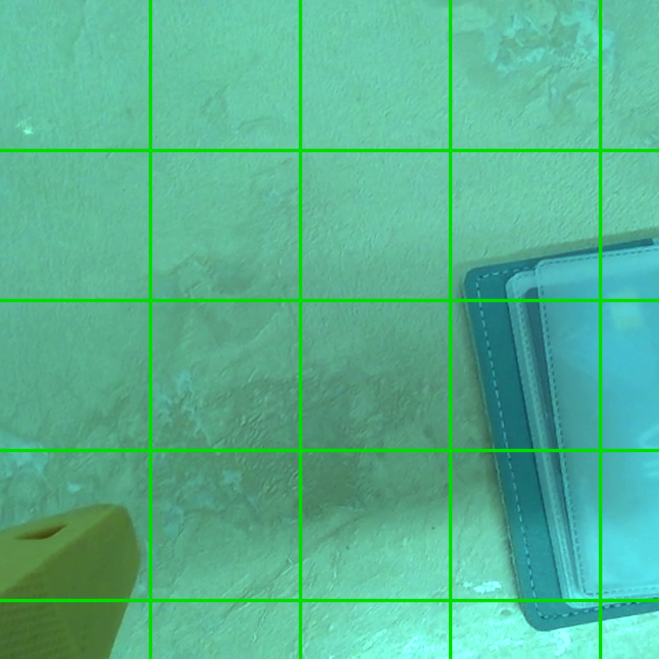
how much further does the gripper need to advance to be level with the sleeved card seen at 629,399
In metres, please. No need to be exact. approx. 0.06 metres
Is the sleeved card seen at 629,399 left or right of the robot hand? right
